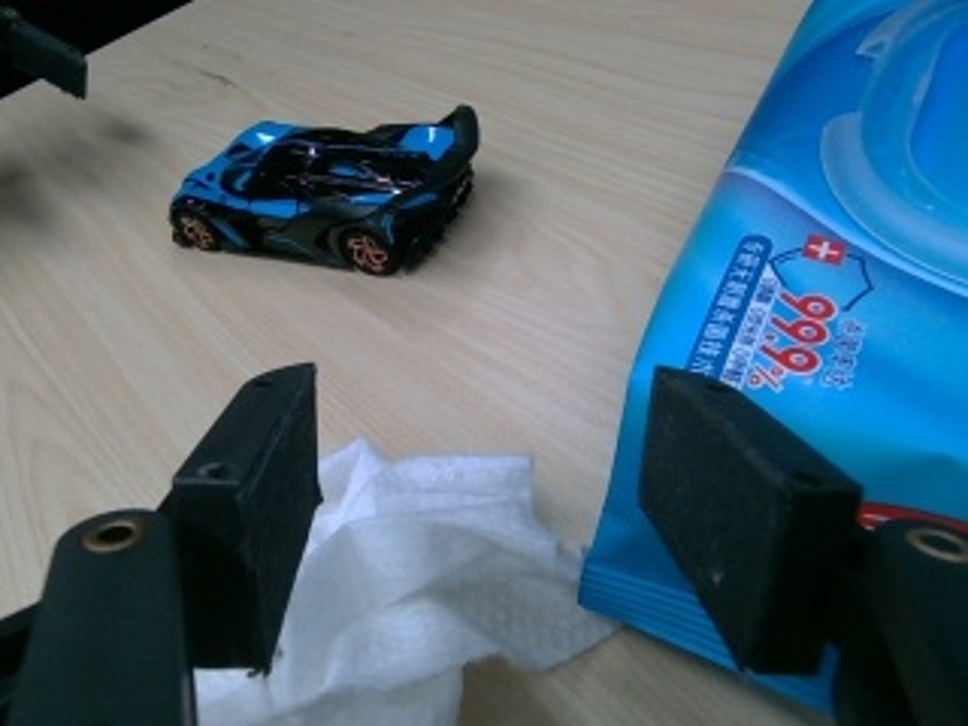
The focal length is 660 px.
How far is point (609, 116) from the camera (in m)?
0.290
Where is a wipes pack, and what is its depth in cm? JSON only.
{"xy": [860, 297], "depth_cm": 11.5}
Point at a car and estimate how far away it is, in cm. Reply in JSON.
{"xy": [340, 198], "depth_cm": 24.9}
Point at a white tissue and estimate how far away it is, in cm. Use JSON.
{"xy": [437, 579], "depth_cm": 15.4}
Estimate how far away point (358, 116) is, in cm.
34.9
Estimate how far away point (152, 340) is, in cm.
26.0
